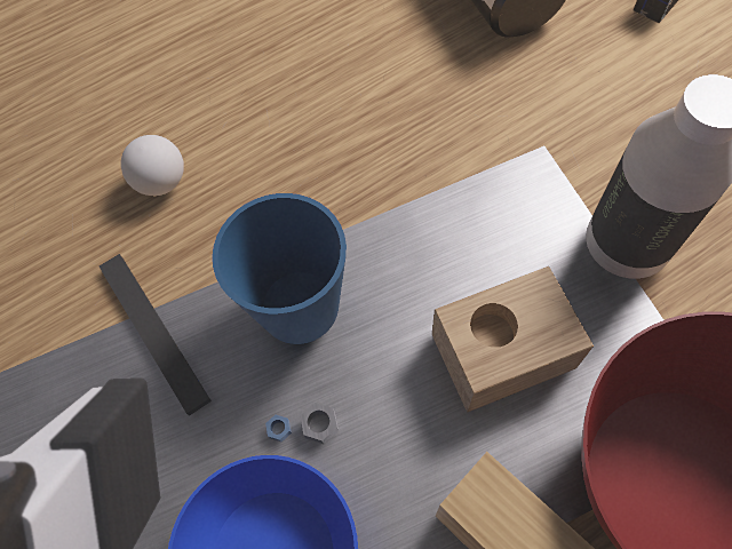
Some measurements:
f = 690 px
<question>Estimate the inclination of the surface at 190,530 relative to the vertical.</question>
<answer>approximately 19 degrees</answer>
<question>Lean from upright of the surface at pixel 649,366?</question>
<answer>approximately 15 degrees</answer>
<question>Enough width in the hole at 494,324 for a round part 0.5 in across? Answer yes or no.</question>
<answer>yes</answer>
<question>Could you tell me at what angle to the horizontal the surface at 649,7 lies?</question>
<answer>approximately 90 degrees</answer>
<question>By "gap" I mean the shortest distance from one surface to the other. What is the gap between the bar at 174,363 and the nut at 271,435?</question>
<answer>approximately 1.5 in</answer>
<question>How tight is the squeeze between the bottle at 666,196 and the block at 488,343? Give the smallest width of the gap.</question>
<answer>approximately 1.8 in</answer>
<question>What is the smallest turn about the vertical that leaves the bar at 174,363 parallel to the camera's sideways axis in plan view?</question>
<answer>approximately 55 degrees</answer>
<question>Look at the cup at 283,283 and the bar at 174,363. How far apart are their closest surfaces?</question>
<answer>approximately 1.9 in</answer>
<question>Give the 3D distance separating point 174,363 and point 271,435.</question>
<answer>approximately 3.0 in</answer>
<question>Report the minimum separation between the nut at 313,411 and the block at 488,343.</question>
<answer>approximately 2.8 in</answer>
